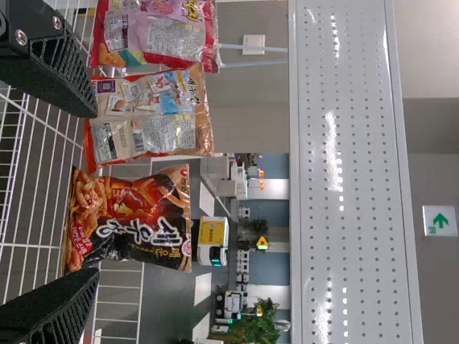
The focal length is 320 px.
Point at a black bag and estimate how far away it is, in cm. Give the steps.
Location: (134, 218)
Endpoints: (66, 219), (191, 218)
Apparent size = √((191 − 66)² + (219 − 218)²) = 125 px
Actual size ≈ 18.6 cm
Depth = focal length × actual size / apparent size = 320 × 18.6 / 125 = 47.6 cm
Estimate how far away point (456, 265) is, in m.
2.23
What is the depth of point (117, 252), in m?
0.49
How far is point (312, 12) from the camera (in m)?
0.60
